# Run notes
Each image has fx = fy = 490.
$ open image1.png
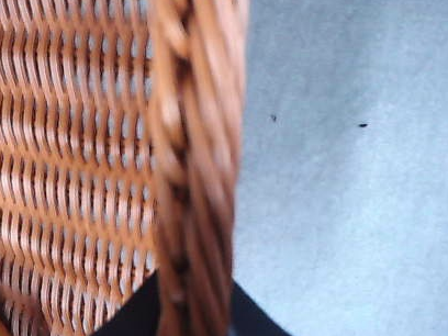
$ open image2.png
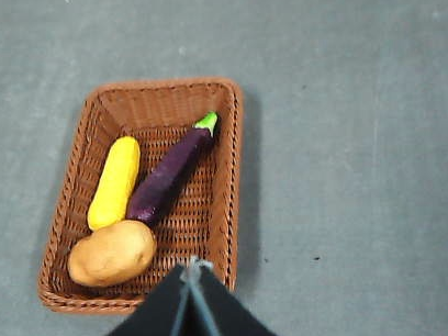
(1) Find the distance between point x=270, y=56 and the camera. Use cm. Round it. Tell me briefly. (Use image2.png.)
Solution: 69 cm or so.
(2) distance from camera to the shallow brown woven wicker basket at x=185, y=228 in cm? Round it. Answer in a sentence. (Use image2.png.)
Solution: It's roughly 54 cm from the lens.
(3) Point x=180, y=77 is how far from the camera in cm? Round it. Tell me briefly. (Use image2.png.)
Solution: Roughly 68 cm.
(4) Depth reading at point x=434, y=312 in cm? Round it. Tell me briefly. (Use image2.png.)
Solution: About 48 cm.
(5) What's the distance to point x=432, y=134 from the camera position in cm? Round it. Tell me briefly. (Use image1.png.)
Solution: About 31 cm.
